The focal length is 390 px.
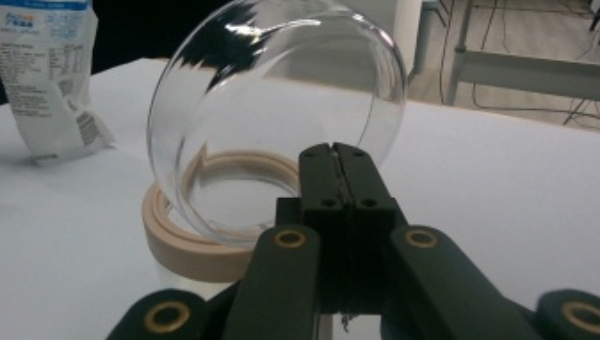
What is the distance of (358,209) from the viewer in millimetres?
81

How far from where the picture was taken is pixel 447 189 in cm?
33.9

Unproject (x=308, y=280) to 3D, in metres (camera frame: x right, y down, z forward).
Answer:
(0.001, 0.017, 0.062)

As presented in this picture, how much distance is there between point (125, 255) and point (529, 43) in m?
3.44

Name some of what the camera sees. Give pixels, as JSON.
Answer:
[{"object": "dome", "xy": [278, 109]}]

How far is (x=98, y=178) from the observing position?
353mm

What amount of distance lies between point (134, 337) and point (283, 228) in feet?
0.11

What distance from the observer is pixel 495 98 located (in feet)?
6.99

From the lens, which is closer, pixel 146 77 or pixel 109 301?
pixel 109 301

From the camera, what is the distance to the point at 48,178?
35.2 centimetres

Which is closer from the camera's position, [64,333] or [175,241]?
[175,241]

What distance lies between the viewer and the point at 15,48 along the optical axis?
1.065 feet

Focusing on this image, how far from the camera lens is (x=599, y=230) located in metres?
0.29

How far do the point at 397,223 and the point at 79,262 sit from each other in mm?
258

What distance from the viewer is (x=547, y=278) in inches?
10.04

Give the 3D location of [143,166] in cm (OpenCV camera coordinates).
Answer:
(-15.1, -0.4, 37.1)

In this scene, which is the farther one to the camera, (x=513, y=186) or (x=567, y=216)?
(x=513, y=186)

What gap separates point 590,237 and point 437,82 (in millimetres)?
2142
